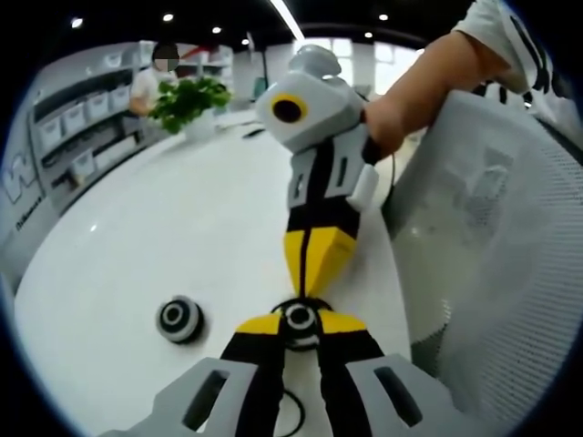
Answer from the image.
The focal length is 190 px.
I want the one farther from the camera, the metal wheel seen at (300, 317) or the spot at pixel (232, 301).
Answer:
spot at pixel (232, 301)
I want the one farther from the camera, the spot at pixel (322, 282) or the spot at pixel (246, 154).
Answer:
spot at pixel (246, 154)
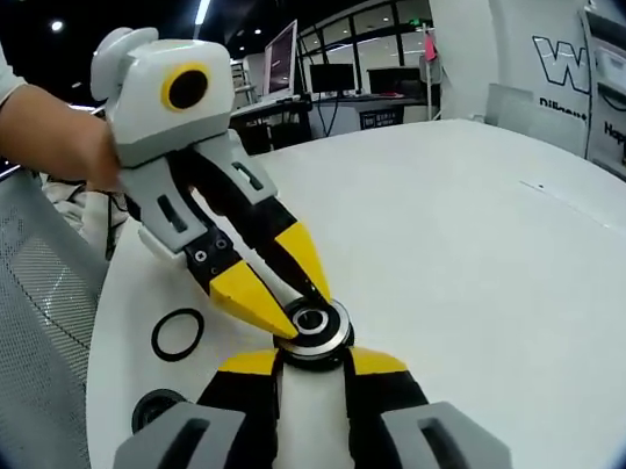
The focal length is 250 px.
I want the one farther from the camera, the spot at pixel (497, 173) or the spot at pixel (433, 318).
Answer:
spot at pixel (497, 173)
I want the one farther from the camera, the spot at pixel (395, 396) or the spot at pixel (135, 381).
Answer:
spot at pixel (135, 381)
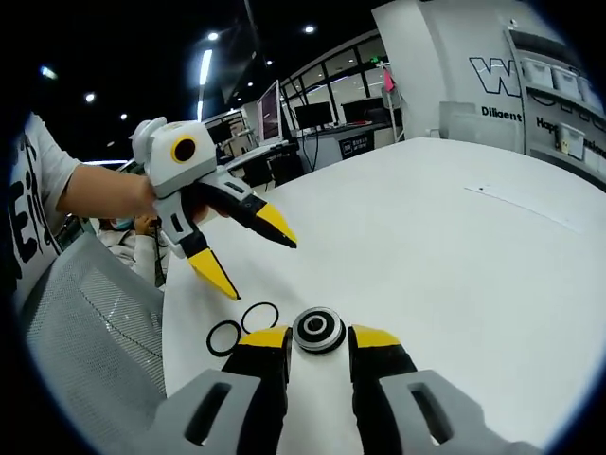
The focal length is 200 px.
I want the one farther from the camera, the wheel seen at (319, 328) or the spot at pixel (333, 393).
Answer:
wheel seen at (319, 328)
I want the one farther from the camera, the spot at pixel (411, 250) or the spot at pixel (329, 194).
Answer:
spot at pixel (329, 194)
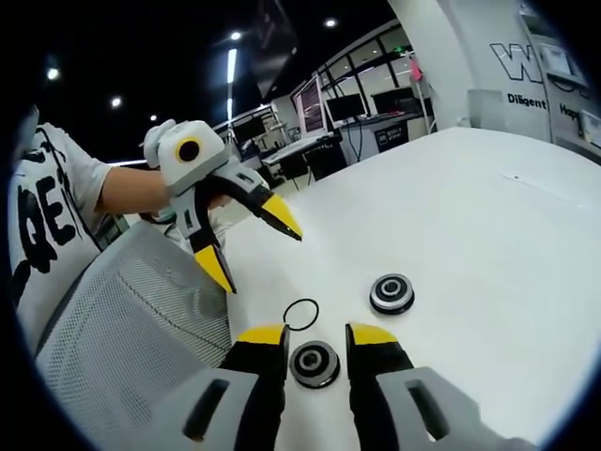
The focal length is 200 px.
I want the one farther from the camera, the spot at pixel (284, 112) or the wheel seen at (315, 363).
Answer:
spot at pixel (284, 112)
I want the one farther from the camera, the spot at pixel (212, 87) or the spot at pixel (465, 156).
Answer:
spot at pixel (212, 87)
